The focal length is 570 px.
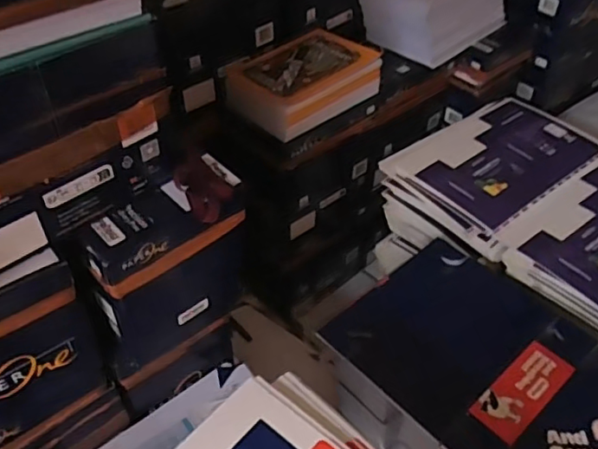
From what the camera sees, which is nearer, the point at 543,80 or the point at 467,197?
the point at 467,197

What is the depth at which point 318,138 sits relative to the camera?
1.291 m

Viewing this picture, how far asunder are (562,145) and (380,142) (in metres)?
0.447

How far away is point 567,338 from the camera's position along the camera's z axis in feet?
3.433

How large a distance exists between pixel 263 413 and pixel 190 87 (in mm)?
811

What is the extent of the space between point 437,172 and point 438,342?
0.418 metres

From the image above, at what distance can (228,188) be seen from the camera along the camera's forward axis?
794 millimetres

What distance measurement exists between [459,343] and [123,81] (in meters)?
0.785

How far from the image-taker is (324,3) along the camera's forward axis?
4.698 feet

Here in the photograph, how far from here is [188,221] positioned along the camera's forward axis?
786 millimetres

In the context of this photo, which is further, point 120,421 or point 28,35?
point 120,421

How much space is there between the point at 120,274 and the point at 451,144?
91.5cm

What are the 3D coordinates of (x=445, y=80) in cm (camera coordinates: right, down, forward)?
(40.6, -40.0, 158.6)

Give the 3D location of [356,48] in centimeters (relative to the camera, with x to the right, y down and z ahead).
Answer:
(13.6, -41.9, 136.4)

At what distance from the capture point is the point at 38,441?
0.898m

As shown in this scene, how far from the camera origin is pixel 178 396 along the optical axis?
108.7 cm

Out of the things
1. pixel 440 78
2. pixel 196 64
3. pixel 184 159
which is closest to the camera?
pixel 184 159

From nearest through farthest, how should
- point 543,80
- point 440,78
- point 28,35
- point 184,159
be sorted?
point 28,35
point 184,159
point 440,78
point 543,80

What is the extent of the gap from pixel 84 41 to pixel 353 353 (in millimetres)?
688

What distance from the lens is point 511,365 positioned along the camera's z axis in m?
1.007

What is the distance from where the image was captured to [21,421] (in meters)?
0.849

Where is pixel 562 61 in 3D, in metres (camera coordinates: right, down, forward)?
(0.812, -0.502, 1.764)
